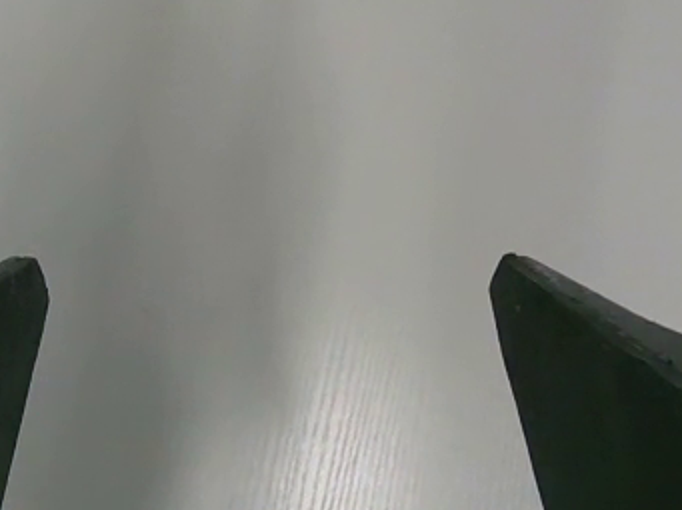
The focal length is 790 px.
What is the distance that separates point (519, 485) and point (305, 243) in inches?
5.53

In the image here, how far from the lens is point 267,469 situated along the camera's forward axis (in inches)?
13.43

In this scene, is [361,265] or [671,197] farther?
[671,197]

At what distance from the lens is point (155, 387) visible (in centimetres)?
33.7

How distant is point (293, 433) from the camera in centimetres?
34.4

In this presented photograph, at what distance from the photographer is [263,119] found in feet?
1.174

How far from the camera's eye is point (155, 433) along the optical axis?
1.101 feet

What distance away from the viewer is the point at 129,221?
0.343m

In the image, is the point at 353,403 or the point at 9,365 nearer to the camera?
the point at 9,365

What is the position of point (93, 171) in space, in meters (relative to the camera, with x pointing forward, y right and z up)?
(0.343, -0.112, 0.038)

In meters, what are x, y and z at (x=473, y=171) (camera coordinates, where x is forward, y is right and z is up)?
(0.370, 0.061, 0.040)

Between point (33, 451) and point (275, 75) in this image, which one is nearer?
point (33, 451)

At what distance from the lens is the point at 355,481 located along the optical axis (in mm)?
346

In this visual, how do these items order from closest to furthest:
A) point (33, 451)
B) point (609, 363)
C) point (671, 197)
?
point (609, 363) → point (33, 451) → point (671, 197)

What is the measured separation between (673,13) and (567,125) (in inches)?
3.33

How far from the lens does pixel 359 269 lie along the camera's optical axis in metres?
0.357

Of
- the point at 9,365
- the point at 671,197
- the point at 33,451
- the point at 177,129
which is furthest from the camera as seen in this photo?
the point at 671,197

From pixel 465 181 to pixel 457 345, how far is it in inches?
2.96

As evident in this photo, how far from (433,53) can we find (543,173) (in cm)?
7.7

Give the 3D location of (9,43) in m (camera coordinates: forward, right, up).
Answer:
(0.344, -0.154, 0.098)

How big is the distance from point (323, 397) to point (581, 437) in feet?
0.786

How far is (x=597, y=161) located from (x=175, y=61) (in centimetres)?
20.5

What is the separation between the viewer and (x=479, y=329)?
1.188ft
